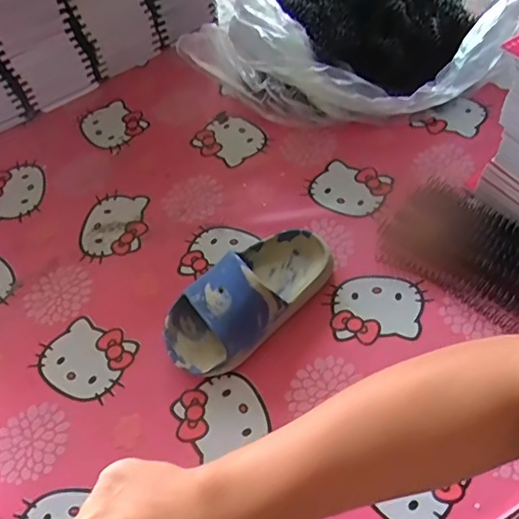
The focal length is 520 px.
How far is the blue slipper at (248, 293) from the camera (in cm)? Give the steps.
Opposite edges: (174, 365), (313, 233)
True span parallel to the image plane ≈ 17.4 cm
Span in the image = √((313 − 174)² + (365 − 233)²) = 192 px
Distance = focal length × true span / span in the image = 520 × 17.4 / 192 = 47.1 cm
